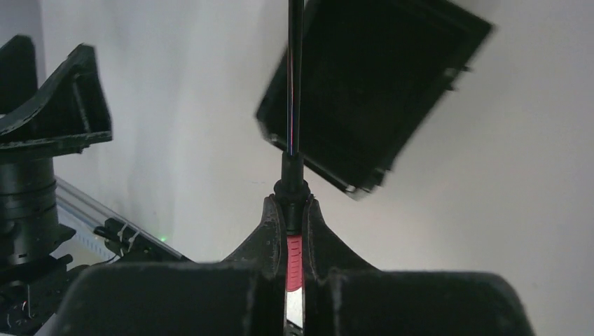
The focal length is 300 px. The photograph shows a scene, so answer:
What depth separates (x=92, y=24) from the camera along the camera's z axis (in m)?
0.40

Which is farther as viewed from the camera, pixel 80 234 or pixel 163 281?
pixel 80 234

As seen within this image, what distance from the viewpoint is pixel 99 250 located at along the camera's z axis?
0.58 meters

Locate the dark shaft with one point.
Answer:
[294, 77]

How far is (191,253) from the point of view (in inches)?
19.20

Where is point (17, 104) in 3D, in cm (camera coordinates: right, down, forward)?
(-29.2, -6.6, 30.9)

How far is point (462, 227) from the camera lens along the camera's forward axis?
309 mm

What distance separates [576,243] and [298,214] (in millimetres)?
305

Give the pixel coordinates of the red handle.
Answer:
(294, 260)

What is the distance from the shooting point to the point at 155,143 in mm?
431

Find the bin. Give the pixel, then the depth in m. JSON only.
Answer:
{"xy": [371, 84], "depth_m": 0.285}

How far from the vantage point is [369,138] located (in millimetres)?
296

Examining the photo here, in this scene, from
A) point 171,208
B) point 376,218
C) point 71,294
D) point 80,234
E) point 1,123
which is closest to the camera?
point 71,294

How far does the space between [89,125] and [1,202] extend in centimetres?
9.6

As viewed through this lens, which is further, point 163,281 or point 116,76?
point 116,76

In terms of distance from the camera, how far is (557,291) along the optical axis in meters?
0.30

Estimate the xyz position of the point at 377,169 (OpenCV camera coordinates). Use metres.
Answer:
(0.065, 0.001, 0.255)

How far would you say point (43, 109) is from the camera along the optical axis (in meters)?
0.25

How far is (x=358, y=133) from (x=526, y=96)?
0.14m

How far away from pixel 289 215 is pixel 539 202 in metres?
0.27
